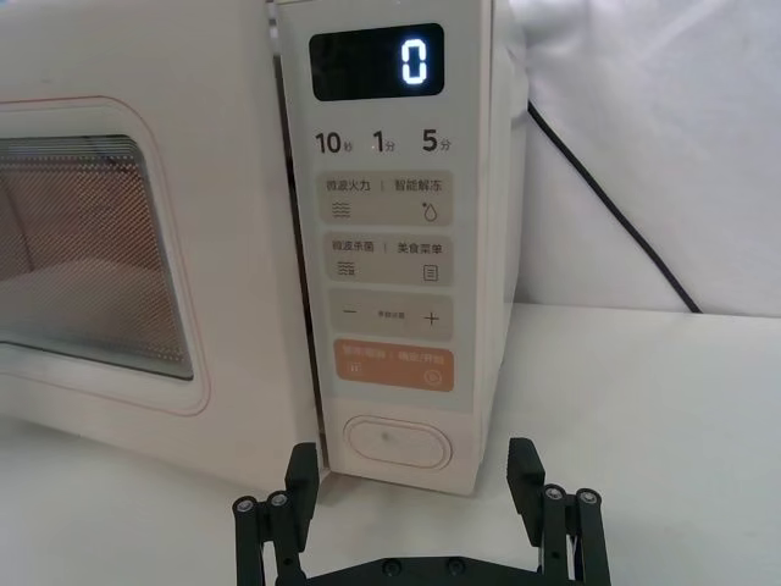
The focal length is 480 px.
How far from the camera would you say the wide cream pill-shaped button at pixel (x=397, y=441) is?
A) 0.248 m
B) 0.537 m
A
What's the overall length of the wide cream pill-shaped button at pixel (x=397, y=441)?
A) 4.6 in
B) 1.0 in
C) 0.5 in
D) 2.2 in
D
